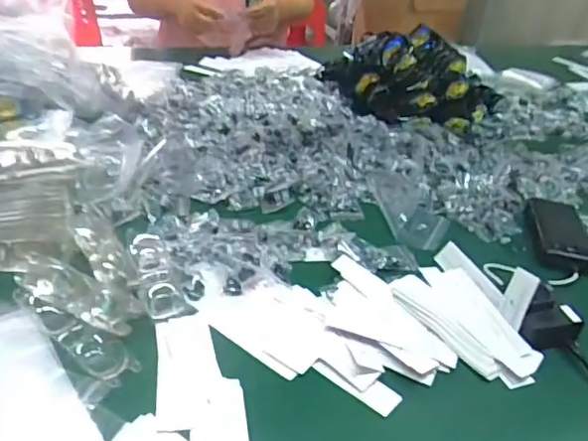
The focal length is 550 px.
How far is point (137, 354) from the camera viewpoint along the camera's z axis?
55.1 centimetres

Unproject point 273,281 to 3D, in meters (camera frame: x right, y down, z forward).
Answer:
(-0.024, 0.073, 0.662)

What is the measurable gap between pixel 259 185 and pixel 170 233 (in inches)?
7.31

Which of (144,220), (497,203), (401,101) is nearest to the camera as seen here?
(144,220)

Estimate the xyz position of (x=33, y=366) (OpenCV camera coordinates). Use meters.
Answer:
(-0.249, 0.139, 0.527)

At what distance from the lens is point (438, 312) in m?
0.640

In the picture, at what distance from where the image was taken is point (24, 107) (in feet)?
2.922

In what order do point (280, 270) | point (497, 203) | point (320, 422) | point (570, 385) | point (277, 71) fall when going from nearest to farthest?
point (320, 422)
point (570, 385)
point (280, 270)
point (497, 203)
point (277, 71)

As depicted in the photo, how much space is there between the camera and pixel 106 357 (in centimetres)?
54.2

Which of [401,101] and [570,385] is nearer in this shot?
[570,385]

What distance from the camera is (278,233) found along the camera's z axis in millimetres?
736

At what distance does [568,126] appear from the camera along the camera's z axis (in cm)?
120.9

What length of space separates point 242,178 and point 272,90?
14.12 inches

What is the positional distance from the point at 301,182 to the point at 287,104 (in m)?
0.290

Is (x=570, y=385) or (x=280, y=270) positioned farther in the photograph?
(x=280, y=270)

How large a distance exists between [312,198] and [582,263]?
38.2 cm

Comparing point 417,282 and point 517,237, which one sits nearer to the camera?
point 417,282

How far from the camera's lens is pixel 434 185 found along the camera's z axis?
0.904m

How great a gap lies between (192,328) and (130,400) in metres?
0.112

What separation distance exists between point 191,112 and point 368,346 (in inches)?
23.60

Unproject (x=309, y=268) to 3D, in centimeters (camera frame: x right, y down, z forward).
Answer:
(2.0, 6.1, 70.3)

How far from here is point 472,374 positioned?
57.9 centimetres

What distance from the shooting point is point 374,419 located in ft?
1.714
